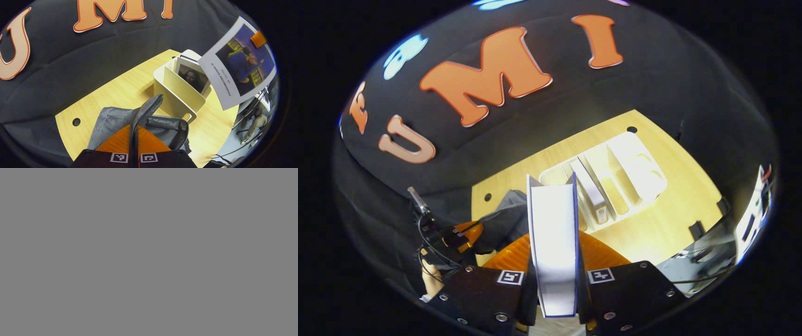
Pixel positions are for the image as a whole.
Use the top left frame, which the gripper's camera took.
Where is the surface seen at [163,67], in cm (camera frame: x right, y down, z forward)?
(5.9, -7.6, 39.4)

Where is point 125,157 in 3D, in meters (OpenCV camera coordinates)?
(-0.016, 0.069, 0.057)

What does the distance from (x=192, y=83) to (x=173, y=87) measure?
0.091 m

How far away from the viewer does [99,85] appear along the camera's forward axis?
0.533 meters

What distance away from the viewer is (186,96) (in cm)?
40.7

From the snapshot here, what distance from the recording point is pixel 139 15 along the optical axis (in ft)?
1.276

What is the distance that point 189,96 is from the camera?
393 mm

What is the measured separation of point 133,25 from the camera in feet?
1.388

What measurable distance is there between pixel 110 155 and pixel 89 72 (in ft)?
1.519

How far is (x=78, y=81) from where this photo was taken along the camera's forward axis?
0.391m

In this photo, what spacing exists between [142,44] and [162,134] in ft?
1.887

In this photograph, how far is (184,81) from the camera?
1.216ft

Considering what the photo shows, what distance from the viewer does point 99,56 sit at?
40.5 cm

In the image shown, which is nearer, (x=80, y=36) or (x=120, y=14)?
(x=80, y=36)

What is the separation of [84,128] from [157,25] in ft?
2.702

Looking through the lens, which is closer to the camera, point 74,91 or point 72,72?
point 72,72
